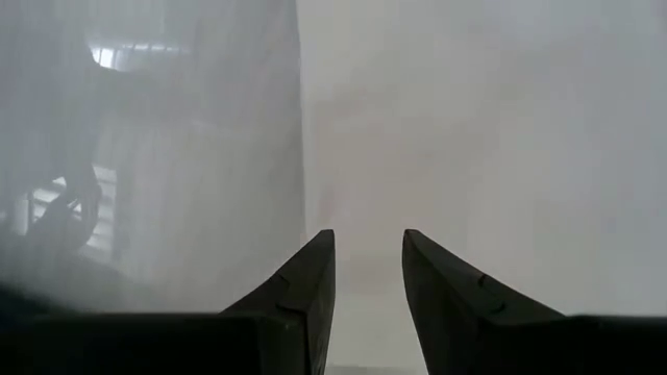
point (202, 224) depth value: 174 millimeters
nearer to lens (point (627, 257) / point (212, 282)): point (627, 257)
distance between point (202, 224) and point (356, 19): 125 millimeters
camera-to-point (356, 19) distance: 146 millimeters
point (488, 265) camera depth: 143 millimeters
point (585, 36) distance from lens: 127 millimeters
